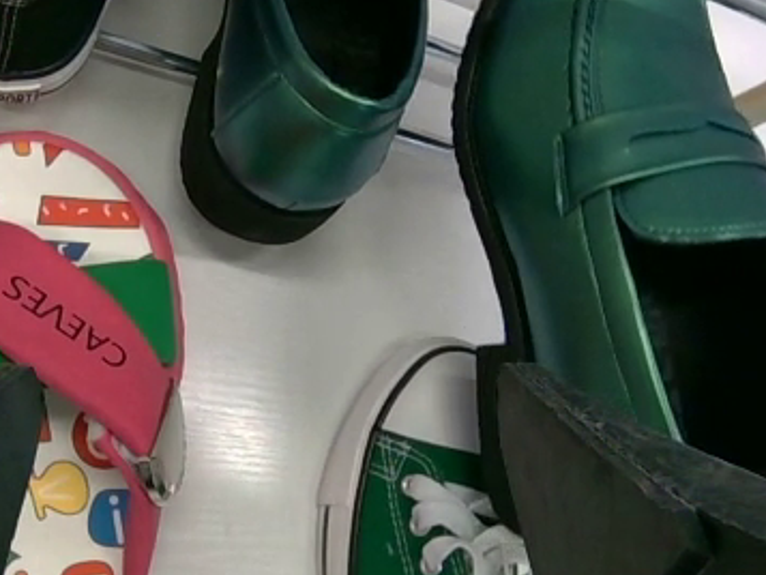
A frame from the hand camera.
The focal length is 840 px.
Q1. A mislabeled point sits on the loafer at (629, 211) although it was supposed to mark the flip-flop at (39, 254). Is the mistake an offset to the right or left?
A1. right

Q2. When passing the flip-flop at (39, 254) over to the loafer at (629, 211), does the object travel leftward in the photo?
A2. no

